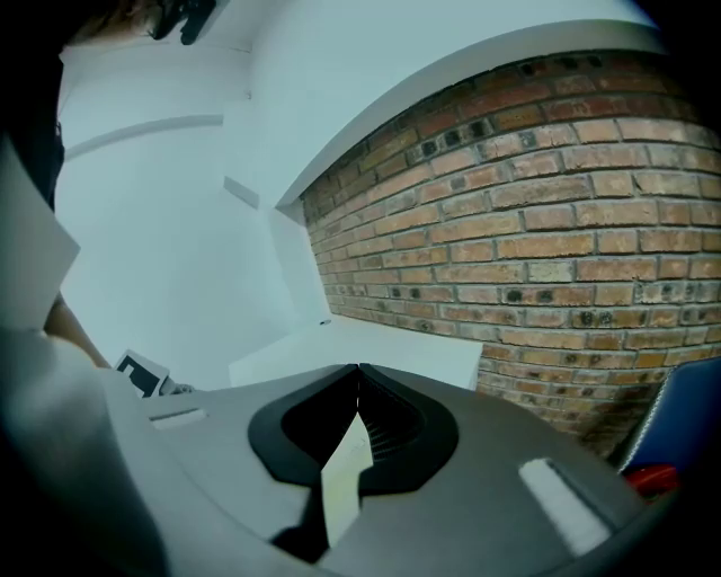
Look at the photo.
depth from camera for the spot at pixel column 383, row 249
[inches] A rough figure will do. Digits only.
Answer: 23
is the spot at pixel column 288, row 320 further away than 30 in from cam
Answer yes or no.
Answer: Yes
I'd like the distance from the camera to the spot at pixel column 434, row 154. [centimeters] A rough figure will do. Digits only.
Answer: 37
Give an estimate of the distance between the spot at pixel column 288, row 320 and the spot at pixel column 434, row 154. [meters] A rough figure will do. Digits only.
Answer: 1.00
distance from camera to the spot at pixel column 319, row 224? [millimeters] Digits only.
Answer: 819
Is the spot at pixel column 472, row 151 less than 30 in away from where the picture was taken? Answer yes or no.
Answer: Yes
